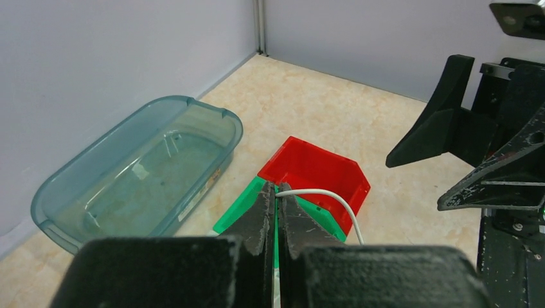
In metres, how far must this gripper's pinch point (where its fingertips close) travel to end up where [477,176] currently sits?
0.164

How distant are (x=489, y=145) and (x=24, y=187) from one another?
685 mm

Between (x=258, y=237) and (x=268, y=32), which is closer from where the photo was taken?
(x=258, y=237)

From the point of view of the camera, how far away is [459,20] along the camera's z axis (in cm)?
65.3

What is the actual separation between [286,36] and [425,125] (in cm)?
75.2

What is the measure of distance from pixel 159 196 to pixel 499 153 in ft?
1.762

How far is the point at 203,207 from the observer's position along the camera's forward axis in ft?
1.757

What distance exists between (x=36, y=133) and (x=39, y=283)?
0.248m

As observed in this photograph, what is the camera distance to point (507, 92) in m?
0.229

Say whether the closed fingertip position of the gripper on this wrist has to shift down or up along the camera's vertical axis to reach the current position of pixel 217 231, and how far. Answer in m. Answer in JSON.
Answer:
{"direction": "down", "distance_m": 0.097}

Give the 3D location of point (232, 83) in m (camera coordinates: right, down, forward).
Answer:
(-0.132, -0.208, 0.819)

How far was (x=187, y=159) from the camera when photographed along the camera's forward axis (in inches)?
24.40

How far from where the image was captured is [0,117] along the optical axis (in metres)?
0.420

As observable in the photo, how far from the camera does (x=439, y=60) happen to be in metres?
0.732

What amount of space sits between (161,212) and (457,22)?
79.0 centimetres

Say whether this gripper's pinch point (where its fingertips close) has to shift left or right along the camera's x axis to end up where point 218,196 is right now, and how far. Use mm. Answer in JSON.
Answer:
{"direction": "left", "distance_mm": 117}

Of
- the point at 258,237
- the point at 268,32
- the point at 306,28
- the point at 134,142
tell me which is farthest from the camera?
the point at 268,32

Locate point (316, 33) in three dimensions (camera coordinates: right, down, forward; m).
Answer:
(0.122, -0.375, 0.856)

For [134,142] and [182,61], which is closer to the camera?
[134,142]

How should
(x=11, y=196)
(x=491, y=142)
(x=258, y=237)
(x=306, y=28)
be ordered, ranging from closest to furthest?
(x=258, y=237)
(x=491, y=142)
(x=11, y=196)
(x=306, y=28)

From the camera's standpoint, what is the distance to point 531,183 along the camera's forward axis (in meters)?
0.205

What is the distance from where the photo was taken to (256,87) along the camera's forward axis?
2.637 ft

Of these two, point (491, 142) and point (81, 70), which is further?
point (81, 70)

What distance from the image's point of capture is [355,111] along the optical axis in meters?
0.726

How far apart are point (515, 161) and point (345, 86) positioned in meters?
0.633

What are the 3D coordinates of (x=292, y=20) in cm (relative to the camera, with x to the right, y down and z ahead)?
(4.7, -41.9, 86.8)

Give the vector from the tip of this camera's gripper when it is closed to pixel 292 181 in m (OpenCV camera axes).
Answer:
(0.033, 0.037, 0.428)
